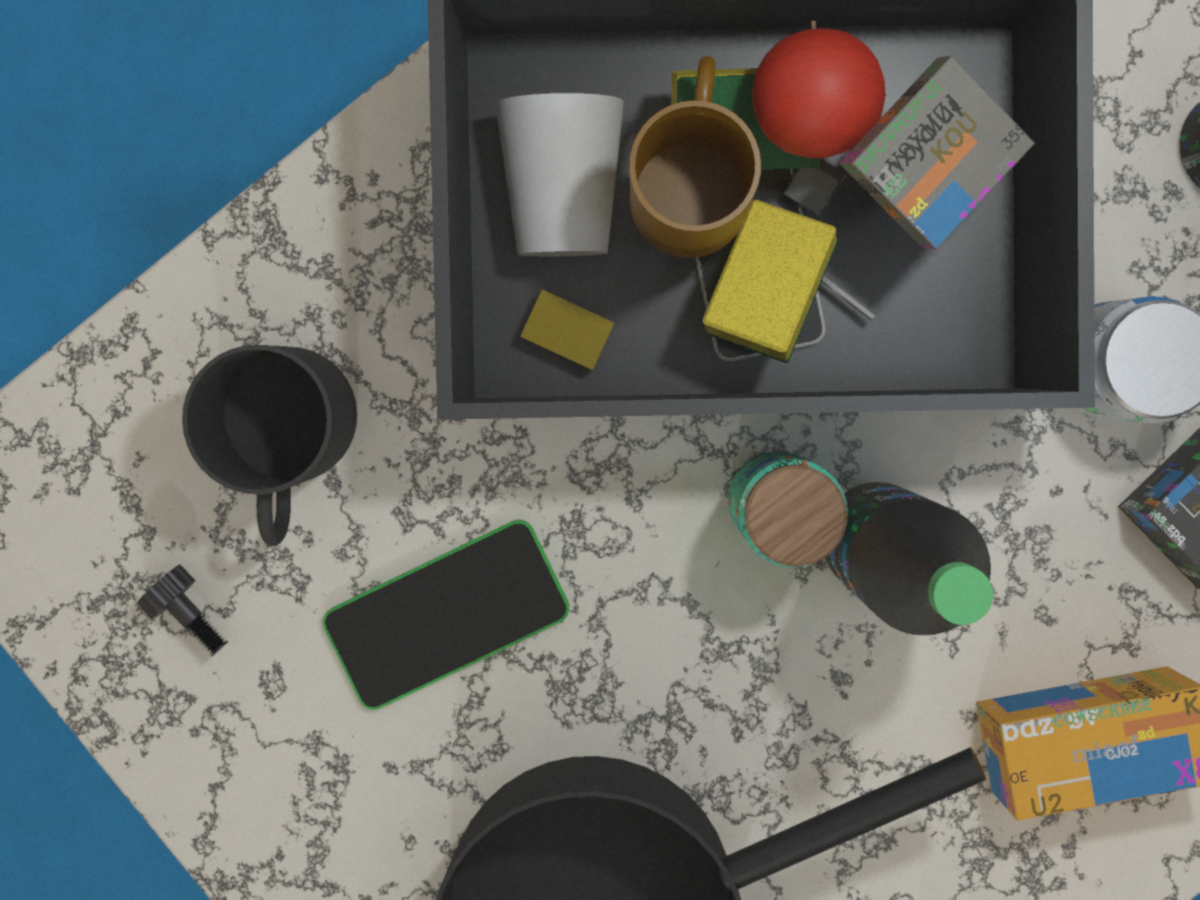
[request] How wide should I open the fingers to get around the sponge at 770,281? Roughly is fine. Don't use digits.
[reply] Six centimetres.
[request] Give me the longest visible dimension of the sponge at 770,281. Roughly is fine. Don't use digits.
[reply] Nine centimetres.
